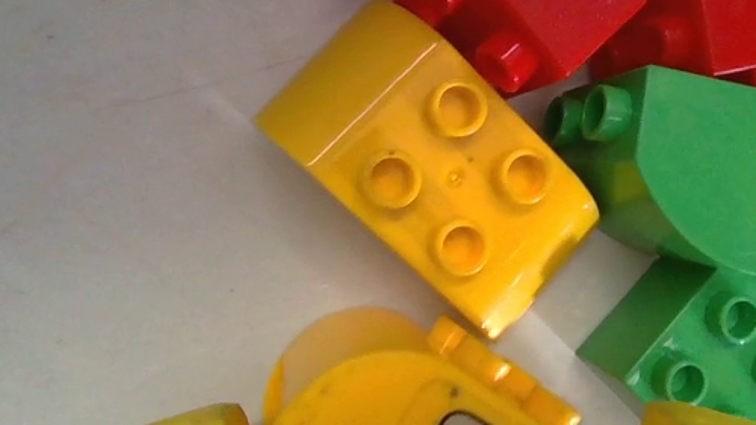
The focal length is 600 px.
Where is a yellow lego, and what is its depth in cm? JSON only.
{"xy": [392, 121], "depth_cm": 9.6}
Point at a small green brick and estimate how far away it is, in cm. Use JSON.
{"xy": [725, 341], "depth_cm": 11.3}
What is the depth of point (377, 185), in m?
0.10
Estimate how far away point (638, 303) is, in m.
0.12
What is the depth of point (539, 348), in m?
0.13
